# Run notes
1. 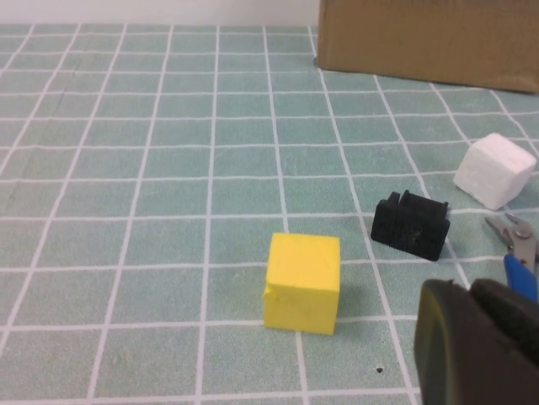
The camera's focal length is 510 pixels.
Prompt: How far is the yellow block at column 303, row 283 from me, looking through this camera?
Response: Approximately 238 millimeters

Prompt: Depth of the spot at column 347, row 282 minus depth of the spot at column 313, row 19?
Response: Approximately -273 millimeters

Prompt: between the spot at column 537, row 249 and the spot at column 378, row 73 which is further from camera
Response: The spot at column 378, row 73

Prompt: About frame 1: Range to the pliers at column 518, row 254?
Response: Approximately 292 millimeters

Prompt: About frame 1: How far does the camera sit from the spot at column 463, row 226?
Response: Approximately 320 millimeters

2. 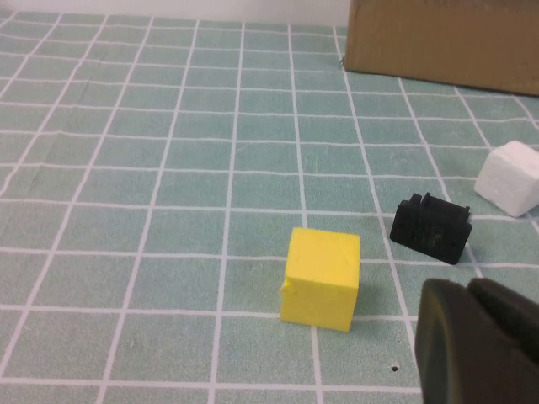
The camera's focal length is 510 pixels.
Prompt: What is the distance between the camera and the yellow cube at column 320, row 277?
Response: Approximately 238 millimeters

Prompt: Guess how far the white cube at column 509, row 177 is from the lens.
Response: Approximately 318 millimeters

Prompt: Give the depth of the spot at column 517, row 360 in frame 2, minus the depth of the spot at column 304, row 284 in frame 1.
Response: -162 millimeters

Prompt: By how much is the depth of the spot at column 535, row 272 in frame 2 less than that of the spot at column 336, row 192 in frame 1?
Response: 51 millimeters

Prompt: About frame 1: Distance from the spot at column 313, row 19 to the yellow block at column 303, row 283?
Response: Approximately 403 millimeters

